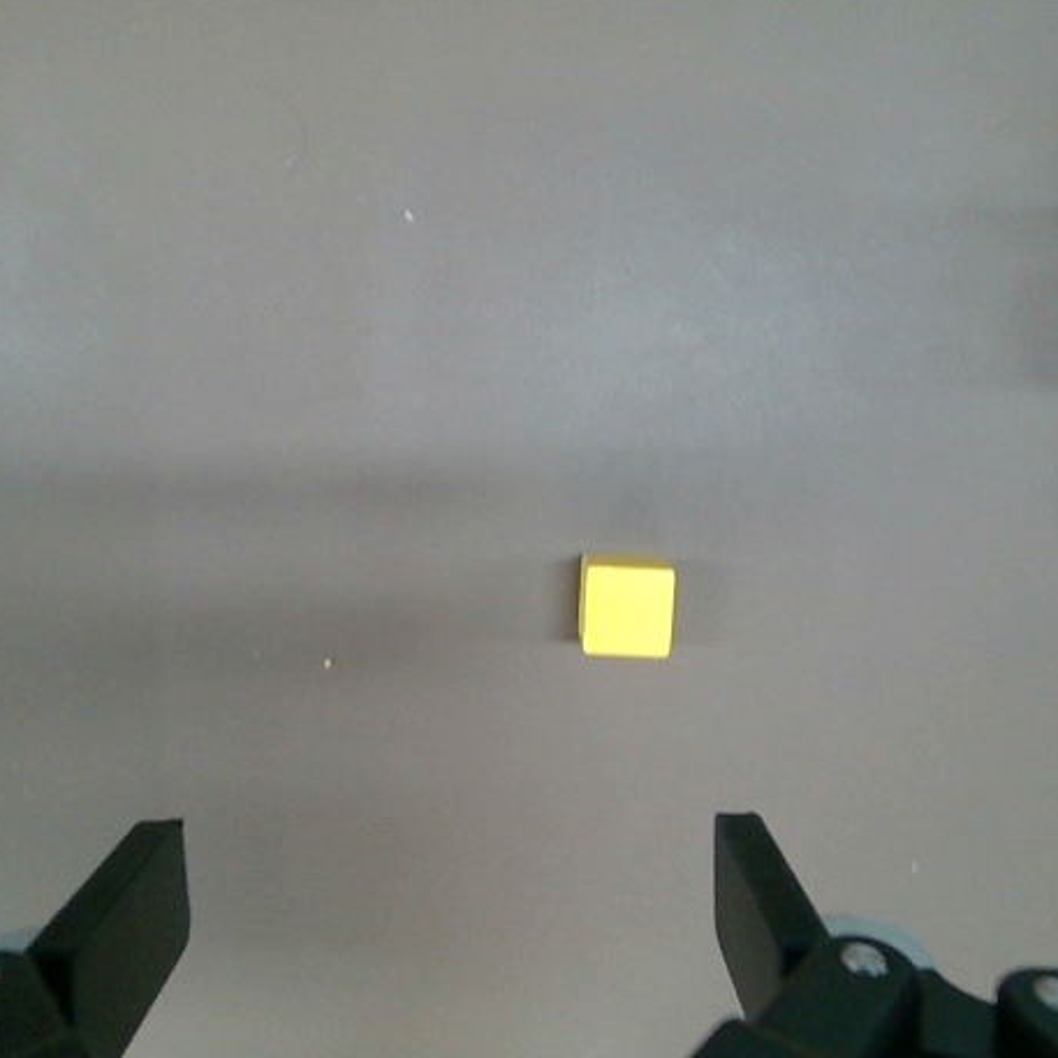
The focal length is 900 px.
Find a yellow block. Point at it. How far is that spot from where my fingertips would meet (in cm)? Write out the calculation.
Where the fingertips would meet: at (451, 832), depth ≈ 16.4 cm
Yellow block: at (626, 612), depth ≈ 49.9 cm
Forward = object depth - fingertip depth = 49.9 - 16.4 = 33.5 cm
Right of the fingertips ≈ 7.5 cm
Down from the fingertips ≈ -0.1 cm
Total distance = √(forward² + right² + down²) = √(33.5² + 7.5² + (-0.1)²) = 34.3 cm
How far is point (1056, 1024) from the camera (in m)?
0.091
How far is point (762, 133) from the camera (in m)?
0.510
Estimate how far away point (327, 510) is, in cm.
54.5
